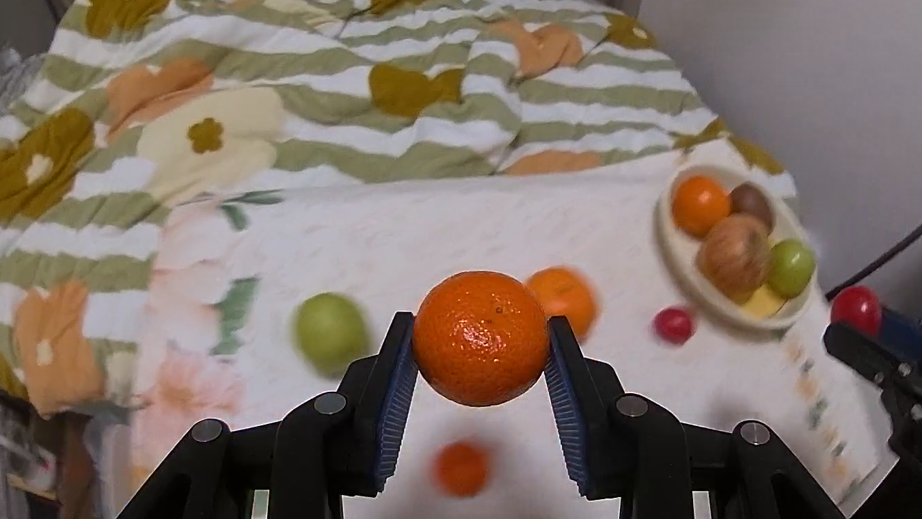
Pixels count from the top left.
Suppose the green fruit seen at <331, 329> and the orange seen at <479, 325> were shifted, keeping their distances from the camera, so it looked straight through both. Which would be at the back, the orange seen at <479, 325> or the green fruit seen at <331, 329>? the green fruit
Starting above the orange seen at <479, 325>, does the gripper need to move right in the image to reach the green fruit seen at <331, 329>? no
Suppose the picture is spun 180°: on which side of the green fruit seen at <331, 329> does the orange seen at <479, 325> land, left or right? left
